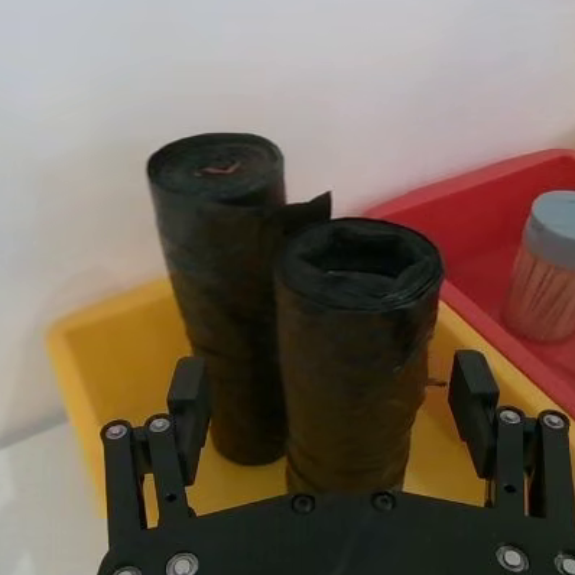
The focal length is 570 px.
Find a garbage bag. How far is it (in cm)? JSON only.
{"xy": [359, 280], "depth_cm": 15.5}
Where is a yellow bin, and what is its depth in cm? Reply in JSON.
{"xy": [117, 350], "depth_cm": 29.1}
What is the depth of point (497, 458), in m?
0.141
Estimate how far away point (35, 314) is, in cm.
28.5
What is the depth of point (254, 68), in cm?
26.8
